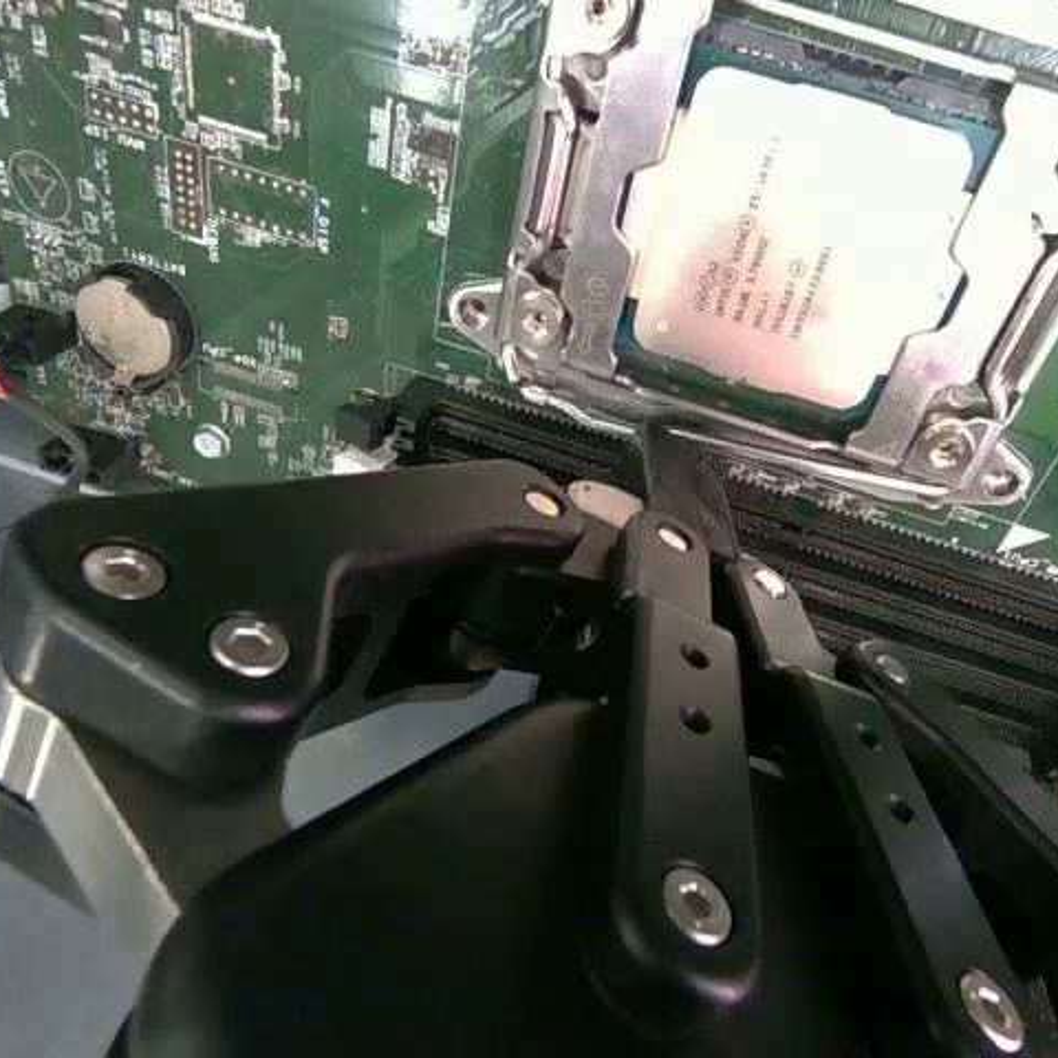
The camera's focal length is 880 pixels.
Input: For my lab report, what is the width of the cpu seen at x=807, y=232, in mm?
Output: roughly 49 mm
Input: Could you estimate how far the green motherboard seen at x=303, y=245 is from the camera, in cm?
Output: roughly 15.5 cm
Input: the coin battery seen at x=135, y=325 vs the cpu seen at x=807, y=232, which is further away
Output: the coin battery
